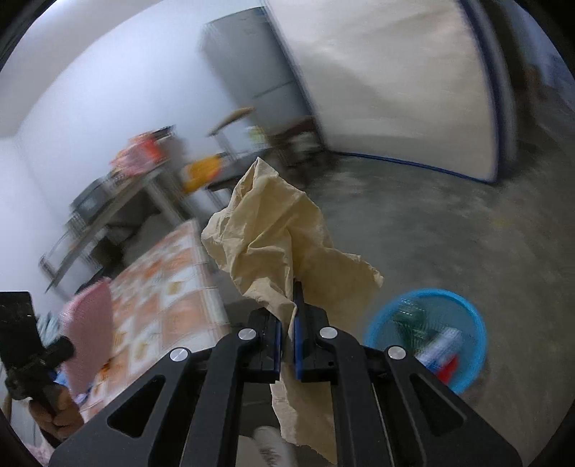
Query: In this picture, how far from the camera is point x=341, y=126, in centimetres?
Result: 150.3cm
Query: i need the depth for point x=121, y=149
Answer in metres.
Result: 1.770m
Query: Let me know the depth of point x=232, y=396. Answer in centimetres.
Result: 4.9cm
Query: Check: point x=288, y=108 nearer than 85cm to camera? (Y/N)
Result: N
